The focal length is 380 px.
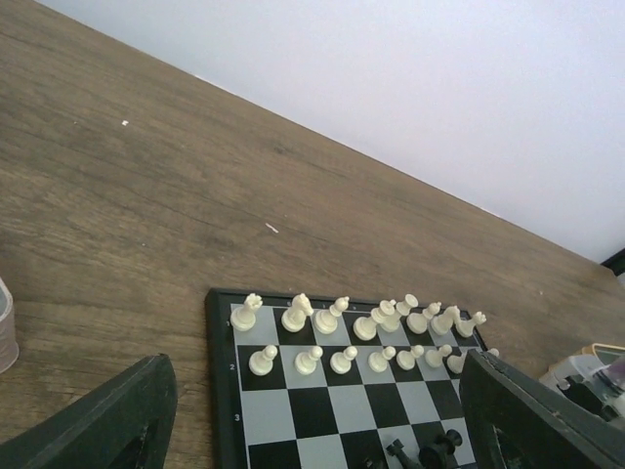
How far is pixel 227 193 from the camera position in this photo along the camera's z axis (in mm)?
383

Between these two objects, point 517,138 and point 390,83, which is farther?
point 517,138

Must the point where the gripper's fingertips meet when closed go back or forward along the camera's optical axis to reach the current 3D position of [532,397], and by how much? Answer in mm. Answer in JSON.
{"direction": "back", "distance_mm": 28}

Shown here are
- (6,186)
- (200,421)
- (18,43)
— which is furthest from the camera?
(18,43)

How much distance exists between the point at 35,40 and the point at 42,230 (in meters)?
0.27

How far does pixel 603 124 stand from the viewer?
1.973 feet

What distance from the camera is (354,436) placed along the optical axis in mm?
254

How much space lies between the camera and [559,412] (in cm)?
6.2

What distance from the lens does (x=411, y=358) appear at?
0.32 meters

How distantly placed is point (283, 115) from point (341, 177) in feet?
0.51

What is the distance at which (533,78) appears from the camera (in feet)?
1.81

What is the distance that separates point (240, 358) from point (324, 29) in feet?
1.44

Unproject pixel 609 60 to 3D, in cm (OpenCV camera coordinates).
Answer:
(41.4, -25.1, 53.5)

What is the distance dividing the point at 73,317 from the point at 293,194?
254 millimetres

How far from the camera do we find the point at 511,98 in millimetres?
570

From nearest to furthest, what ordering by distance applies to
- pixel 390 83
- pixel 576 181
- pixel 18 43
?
pixel 18 43, pixel 390 83, pixel 576 181

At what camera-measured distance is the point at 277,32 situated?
1.663ft

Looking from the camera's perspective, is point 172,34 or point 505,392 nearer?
point 505,392

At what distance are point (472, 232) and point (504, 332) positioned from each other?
7.41 inches

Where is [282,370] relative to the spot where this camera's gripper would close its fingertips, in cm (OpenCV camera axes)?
(-2.4, 5.6, 16.7)

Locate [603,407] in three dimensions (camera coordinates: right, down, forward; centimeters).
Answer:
(13.6, 8.1, 17.9)

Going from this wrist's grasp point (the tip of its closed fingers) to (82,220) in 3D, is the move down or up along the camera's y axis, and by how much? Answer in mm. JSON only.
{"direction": "up", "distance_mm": 48}

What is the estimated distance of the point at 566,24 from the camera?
0.50 meters

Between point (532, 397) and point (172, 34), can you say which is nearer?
point (532, 397)

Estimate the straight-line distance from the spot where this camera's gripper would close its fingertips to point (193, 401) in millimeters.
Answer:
176

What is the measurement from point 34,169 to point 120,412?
304mm

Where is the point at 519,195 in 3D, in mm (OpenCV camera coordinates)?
(371, -77, 697)
